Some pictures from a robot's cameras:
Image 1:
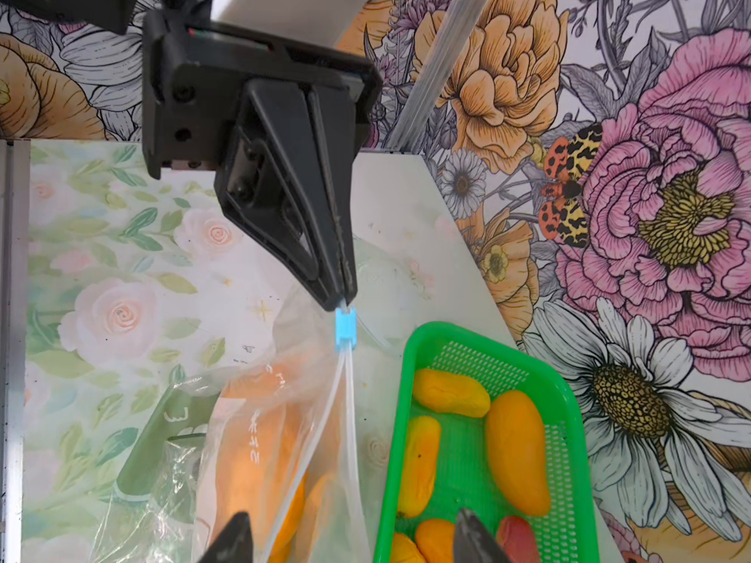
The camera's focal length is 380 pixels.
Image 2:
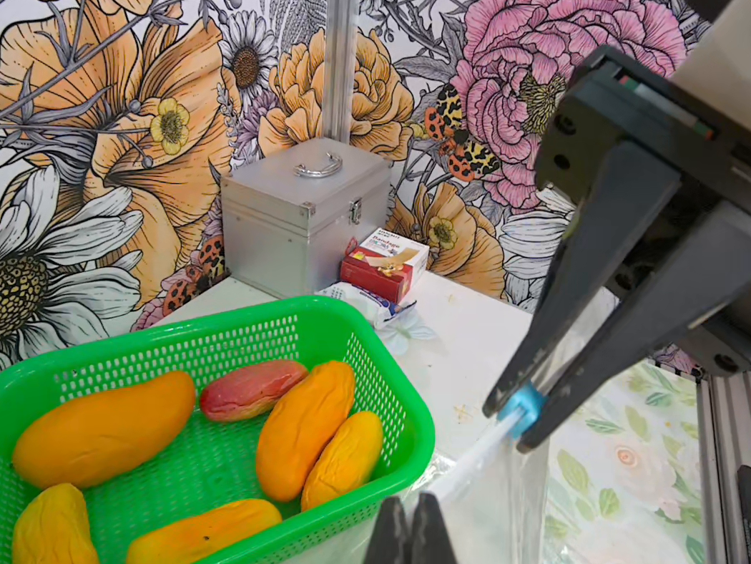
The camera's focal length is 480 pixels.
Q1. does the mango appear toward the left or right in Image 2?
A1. left

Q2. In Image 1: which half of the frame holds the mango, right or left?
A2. right

